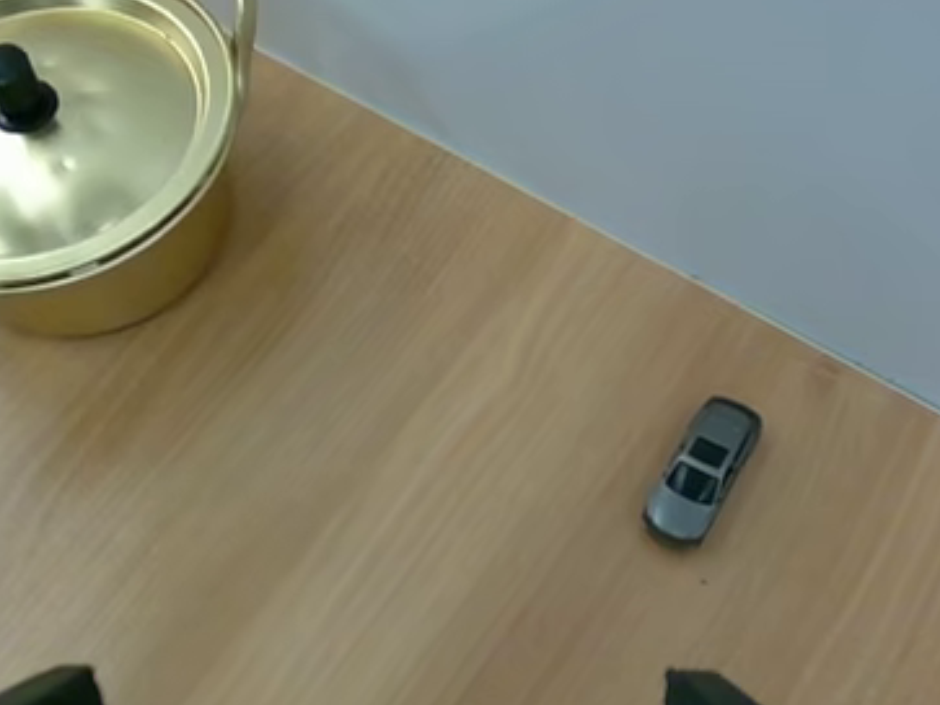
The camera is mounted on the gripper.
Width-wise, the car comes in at 0.025 meters.
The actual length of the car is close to 0.064 meters.
